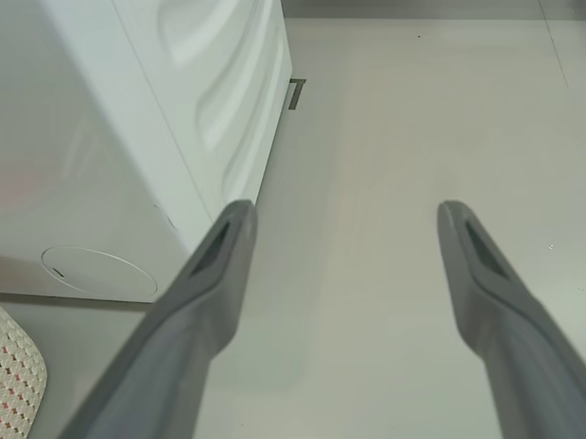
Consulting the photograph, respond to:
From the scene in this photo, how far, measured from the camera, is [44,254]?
45.2cm

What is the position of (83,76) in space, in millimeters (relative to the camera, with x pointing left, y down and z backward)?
(119, -82, -267)

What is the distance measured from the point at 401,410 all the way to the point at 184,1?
0.406 meters

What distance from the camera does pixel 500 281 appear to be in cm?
8.1

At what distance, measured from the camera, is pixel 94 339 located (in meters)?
0.527

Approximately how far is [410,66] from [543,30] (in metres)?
0.267

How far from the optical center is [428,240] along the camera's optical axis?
21.58 inches

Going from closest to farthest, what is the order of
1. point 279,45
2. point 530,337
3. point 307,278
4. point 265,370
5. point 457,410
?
point 530,337, point 457,410, point 265,370, point 307,278, point 279,45

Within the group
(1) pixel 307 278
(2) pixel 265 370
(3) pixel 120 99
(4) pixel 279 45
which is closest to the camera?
(3) pixel 120 99

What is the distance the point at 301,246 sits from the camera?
0.566 metres

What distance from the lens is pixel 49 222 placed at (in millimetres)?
402

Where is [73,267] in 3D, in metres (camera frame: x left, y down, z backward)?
(0.210, 0.046, -0.469)

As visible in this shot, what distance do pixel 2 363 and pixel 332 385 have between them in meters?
0.290

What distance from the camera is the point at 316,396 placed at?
0.460 m

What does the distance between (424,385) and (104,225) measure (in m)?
0.324

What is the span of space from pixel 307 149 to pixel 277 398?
34.3 centimetres

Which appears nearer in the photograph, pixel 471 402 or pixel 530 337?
pixel 530 337

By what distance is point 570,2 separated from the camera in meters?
0.825

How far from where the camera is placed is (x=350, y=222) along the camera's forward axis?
58.0 cm

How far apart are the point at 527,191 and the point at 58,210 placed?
0.525m

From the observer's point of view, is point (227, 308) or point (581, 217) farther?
point (581, 217)

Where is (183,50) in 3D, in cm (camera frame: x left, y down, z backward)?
(8.8, -13.7, -37.1)

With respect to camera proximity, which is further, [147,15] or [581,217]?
[581,217]
